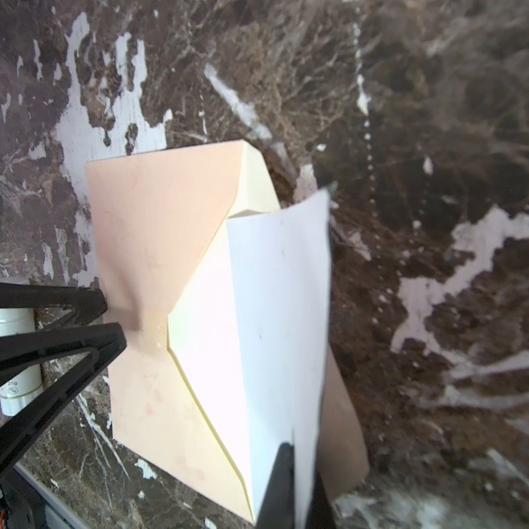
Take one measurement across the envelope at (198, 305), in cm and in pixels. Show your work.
True span ≈ 16.2 cm
Edge pixels: (183, 148), (219, 504)
Span in pixels = √((219 − 183)² + (504 − 148)²) = 358 px
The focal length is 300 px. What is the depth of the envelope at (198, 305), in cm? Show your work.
Distance from the camera = focal length × true span ÷ span in pixels = 300 × 16.2 ÷ 358 = 13.6 cm
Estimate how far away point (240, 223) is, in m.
0.12
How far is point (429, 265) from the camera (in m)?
0.09
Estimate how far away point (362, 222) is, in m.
0.09
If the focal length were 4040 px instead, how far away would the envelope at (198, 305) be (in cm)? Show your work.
Distance from the camera = focal length × true span ÷ span in pixels = 4040 × 16.2 ÷ 358 = 182.8 cm
